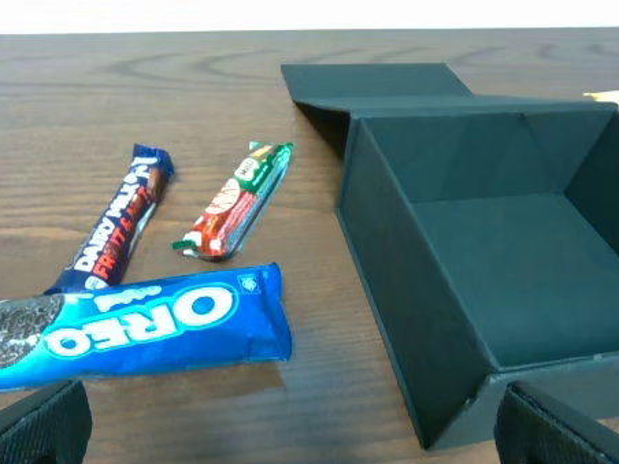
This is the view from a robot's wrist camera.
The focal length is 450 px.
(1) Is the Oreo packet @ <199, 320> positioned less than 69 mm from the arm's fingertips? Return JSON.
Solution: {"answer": false}
